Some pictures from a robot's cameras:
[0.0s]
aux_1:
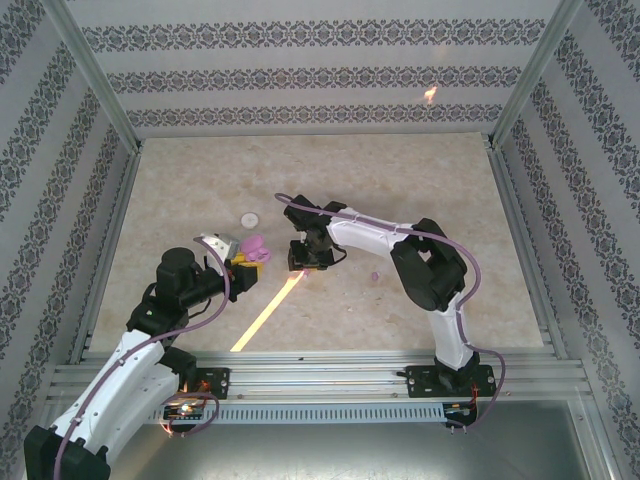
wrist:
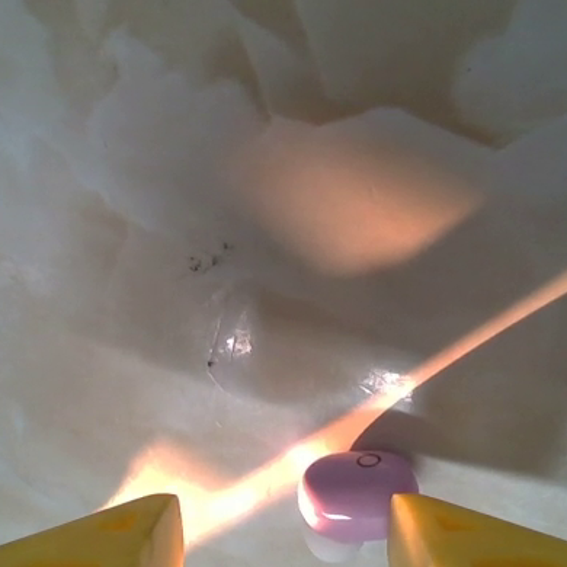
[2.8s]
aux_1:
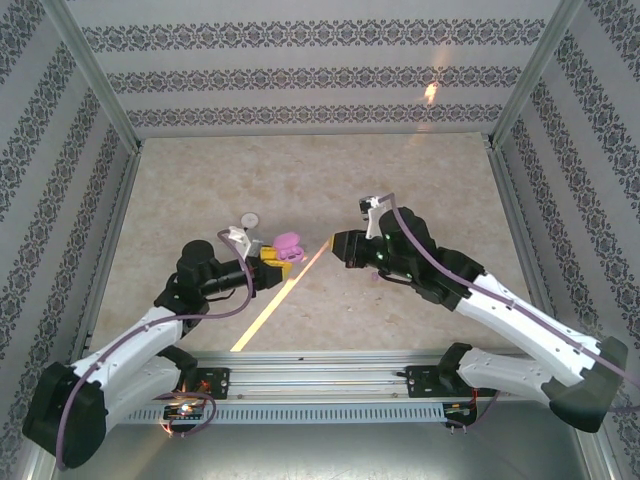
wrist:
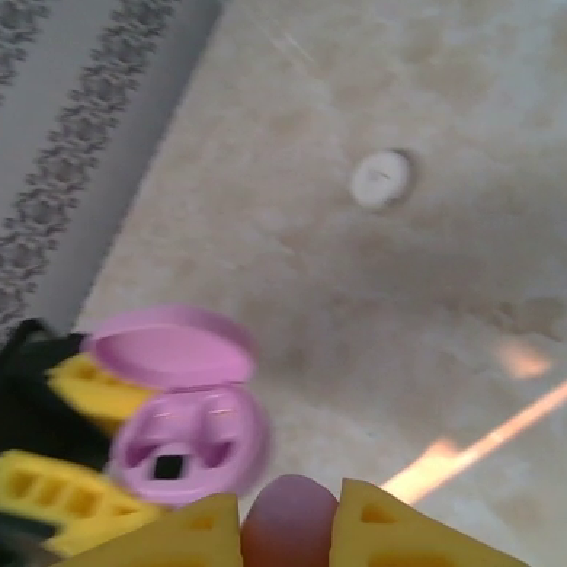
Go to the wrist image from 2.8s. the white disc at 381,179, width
Probably around 0.053 m.
